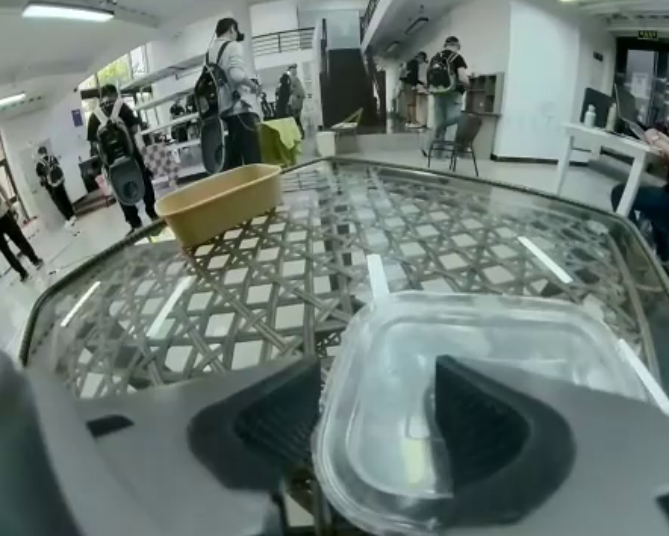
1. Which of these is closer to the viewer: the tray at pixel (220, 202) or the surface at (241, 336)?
The surface at (241, 336), by the look of it.
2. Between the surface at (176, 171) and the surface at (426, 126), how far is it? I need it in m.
Just about 4.53m.
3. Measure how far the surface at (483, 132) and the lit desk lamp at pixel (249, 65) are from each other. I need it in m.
I can't answer that: there isn't a lit desk lamp in the photo.
